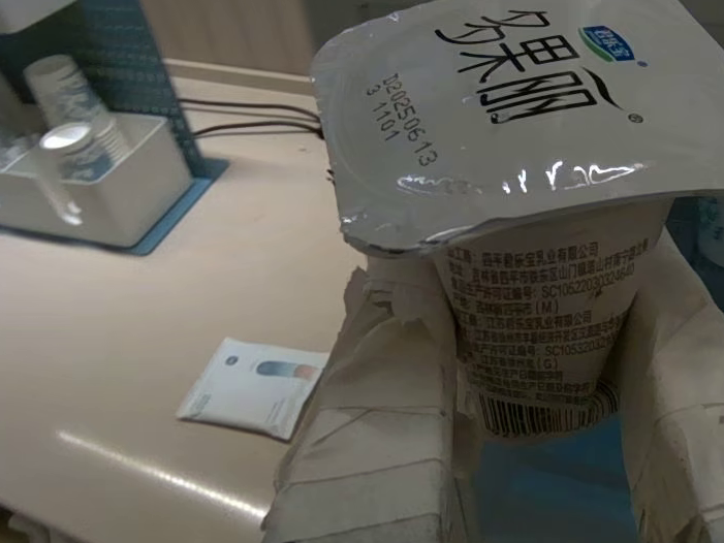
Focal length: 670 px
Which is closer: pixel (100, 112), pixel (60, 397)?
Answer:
Pixel (60, 397).
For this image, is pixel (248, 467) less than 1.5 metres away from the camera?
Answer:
Yes.
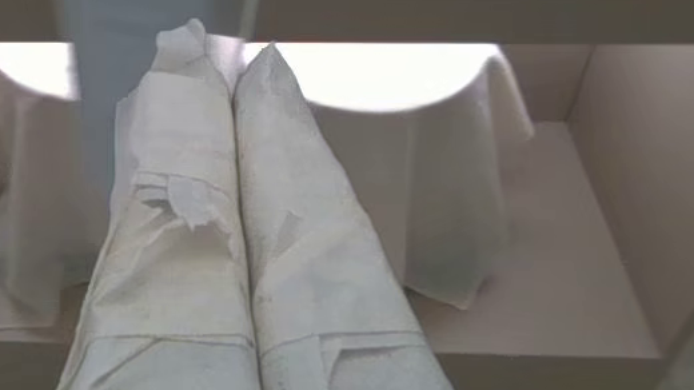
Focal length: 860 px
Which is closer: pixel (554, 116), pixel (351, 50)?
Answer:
Pixel (351, 50).
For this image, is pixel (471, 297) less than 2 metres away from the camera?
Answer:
Yes.
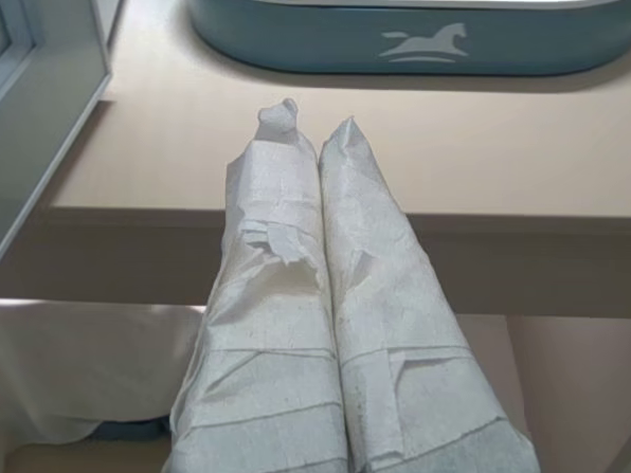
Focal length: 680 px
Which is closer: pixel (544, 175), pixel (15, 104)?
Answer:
Pixel (15, 104).
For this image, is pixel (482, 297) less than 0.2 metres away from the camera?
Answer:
No.
